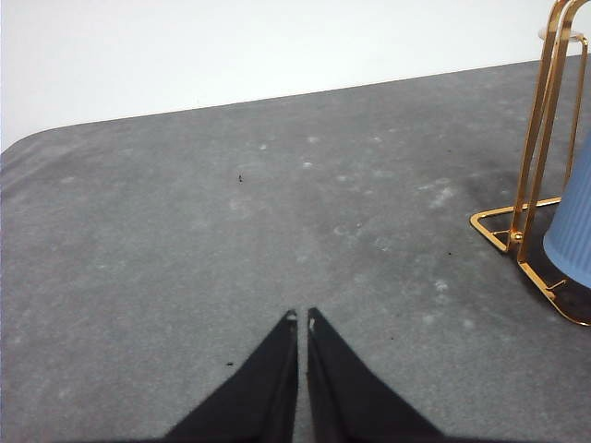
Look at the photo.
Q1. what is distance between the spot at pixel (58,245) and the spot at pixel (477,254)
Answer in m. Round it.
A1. About 0.37m apart.

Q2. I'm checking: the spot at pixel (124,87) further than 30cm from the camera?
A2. Yes

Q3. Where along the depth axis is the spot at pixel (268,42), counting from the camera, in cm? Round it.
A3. Close to 64cm.

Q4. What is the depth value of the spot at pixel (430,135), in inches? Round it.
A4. Roughly 20in from the viewpoint.

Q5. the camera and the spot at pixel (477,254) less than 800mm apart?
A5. Yes

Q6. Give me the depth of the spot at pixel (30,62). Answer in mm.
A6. Maybe 616mm.

